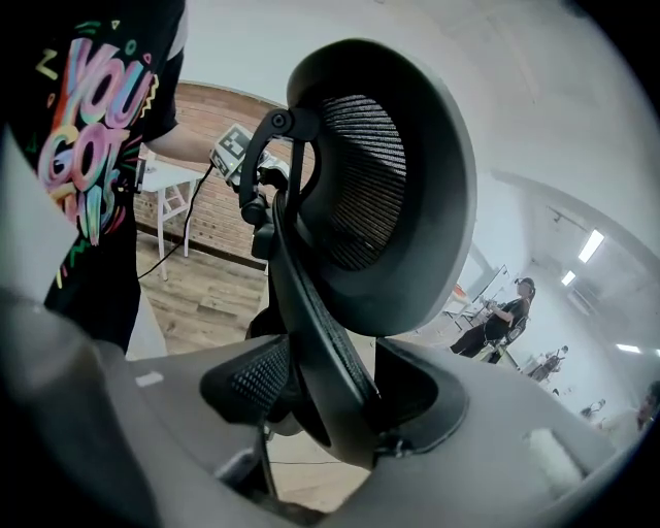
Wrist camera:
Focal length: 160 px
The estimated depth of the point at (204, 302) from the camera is 0.94 m.
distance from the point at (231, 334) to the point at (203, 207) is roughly 1.05 m
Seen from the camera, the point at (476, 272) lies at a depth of 2.05 m.
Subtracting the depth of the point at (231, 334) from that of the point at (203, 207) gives 0.16 m.
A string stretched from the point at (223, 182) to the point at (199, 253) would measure 0.71 m.
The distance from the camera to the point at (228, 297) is 1.08 m.
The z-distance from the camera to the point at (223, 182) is 1.01 m.
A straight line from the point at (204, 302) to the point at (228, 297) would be 0.19 m long.
